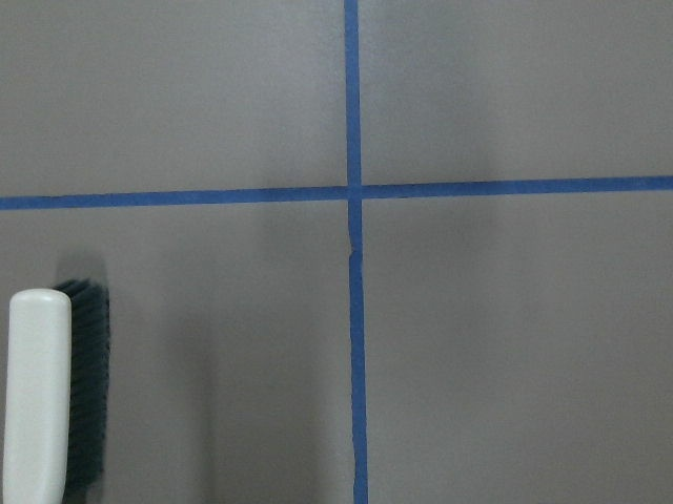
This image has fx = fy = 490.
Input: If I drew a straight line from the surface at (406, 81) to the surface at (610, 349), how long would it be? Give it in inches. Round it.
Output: ~9 in.
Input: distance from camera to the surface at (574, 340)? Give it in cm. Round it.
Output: ~34 cm.
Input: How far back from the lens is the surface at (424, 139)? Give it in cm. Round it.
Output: ~35 cm.
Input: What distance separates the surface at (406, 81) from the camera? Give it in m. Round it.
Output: ~0.35 m.
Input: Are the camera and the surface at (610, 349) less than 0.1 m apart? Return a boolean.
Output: False
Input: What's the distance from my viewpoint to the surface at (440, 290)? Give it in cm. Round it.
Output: ~34 cm.
